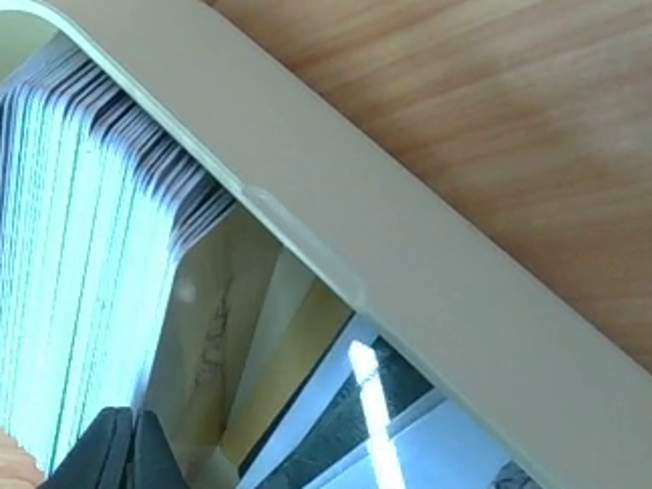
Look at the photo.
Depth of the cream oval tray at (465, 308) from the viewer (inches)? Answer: 5.3 inches.
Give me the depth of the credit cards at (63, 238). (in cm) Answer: Close to 15.6 centimeters.
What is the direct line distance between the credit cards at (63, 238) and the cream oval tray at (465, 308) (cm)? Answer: Straight line: 7.3 centimeters.
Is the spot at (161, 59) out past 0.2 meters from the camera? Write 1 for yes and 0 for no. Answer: 0
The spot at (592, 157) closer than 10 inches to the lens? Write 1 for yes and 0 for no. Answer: 1
